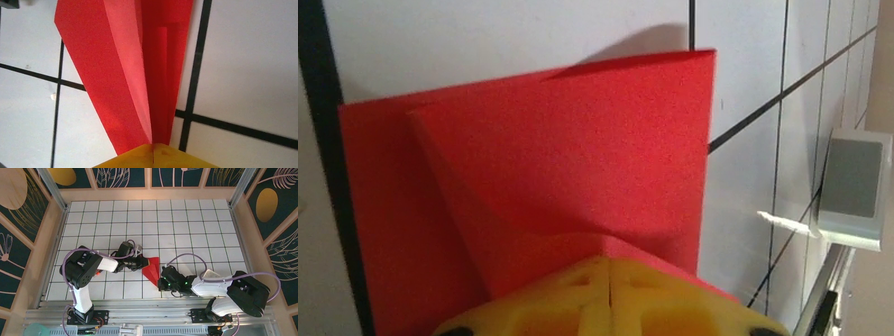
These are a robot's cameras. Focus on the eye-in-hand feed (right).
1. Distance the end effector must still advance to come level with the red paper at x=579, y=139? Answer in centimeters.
~0.6 centimeters.
